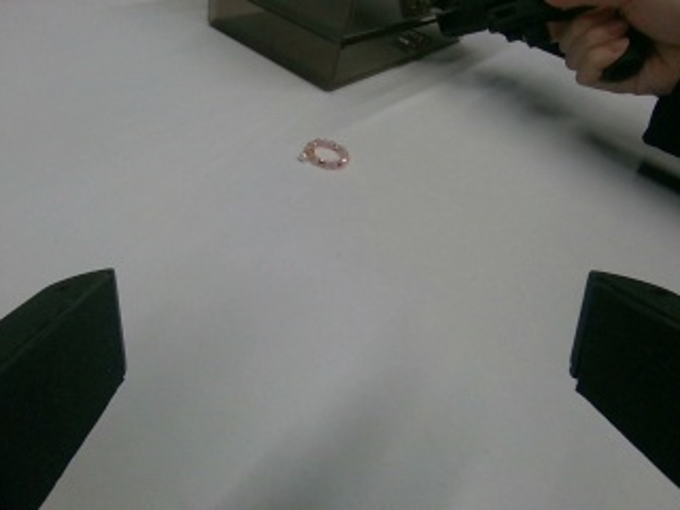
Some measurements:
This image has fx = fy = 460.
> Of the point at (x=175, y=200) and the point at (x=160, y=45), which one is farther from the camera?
the point at (x=160, y=45)
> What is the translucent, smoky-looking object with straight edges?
It is a tinted see-through plastic box.
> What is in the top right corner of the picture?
It is a person's hand gripping a black tool.
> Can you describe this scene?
A small pink beaded loop lies on a plain white surface, with a translucent smoky box behind it. Two dark gripper jaws reach in from the left and right edges. At the upper right, a hand holds a black tool next to the box.
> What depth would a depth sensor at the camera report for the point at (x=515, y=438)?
7.1in
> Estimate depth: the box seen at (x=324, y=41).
12.6in
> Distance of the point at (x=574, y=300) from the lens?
9.8in
